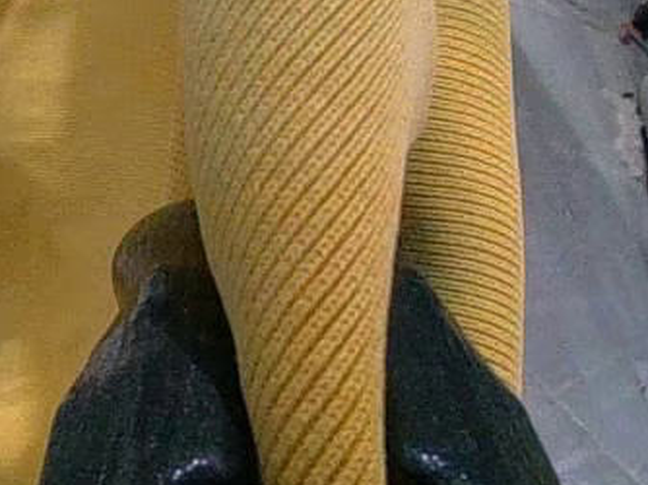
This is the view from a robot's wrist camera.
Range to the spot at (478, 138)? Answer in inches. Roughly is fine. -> Around 4 inches.
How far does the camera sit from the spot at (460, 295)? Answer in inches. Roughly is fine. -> Around 3 inches.
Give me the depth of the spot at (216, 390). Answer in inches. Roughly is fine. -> Around 2 inches.
